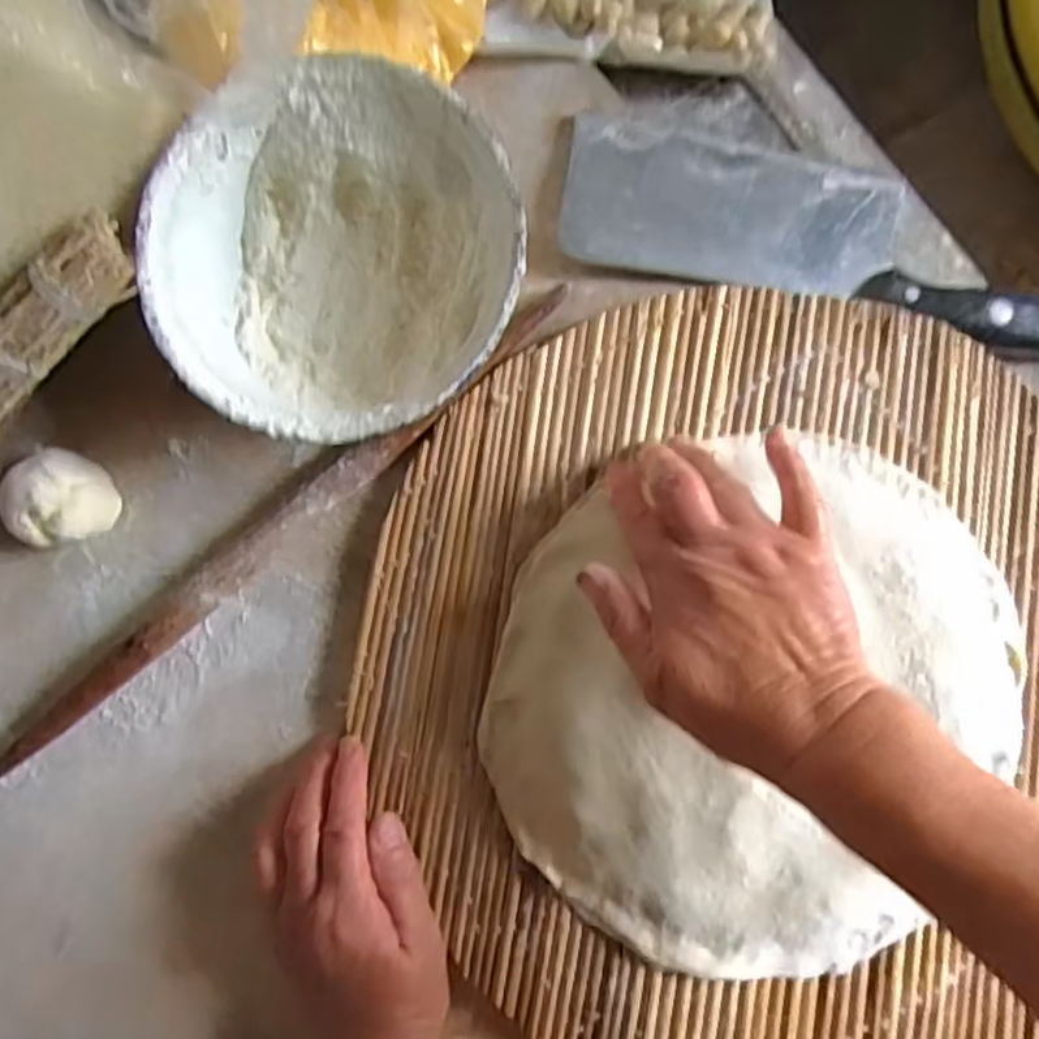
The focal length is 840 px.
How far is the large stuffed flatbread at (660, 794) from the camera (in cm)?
39.6
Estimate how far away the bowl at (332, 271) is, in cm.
40.7
